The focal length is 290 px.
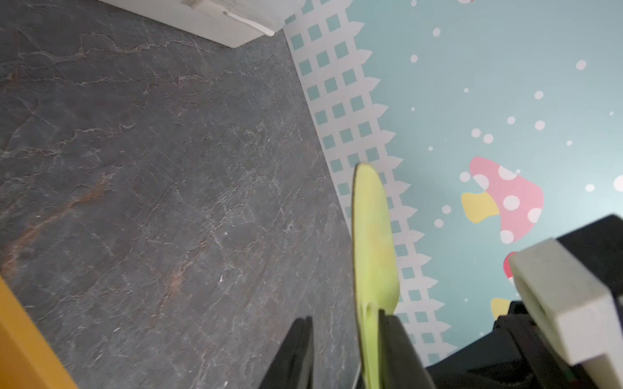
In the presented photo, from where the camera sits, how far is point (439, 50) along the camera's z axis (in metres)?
0.566

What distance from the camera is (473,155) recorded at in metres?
0.593

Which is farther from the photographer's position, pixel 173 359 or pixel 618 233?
pixel 173 359

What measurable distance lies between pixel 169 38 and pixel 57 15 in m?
0.108

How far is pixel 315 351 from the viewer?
0.463 meters

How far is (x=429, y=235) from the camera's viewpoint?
0.682m

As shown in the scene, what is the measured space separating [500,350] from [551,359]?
0.024m

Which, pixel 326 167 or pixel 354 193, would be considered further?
pixel 326 167

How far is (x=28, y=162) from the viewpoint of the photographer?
0.715ft

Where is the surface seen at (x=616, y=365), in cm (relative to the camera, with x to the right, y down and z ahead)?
(11.1, 5.8, 9.8)

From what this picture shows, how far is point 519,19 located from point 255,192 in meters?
0.577

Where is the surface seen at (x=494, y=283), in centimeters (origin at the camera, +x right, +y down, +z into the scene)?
(43.2, 19.4, 64.9)

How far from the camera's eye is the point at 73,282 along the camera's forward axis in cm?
22.8

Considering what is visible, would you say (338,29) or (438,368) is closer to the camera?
(438,368)

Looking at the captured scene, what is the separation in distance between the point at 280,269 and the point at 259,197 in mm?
102

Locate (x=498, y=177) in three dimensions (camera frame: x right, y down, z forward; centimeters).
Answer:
(40.7, -3.6, 58.5)

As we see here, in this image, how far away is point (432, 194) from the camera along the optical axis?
654mm

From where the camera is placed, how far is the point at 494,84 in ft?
1.778

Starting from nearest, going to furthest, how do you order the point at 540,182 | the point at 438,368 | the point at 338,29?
1. the point at 438,368
2. the point at 540,182
3. the point at 338,29

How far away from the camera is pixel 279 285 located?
42.2 centimetres

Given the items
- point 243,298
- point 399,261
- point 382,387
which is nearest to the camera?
point 382,387

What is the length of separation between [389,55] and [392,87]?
0.216 ft

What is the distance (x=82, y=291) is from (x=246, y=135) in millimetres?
257
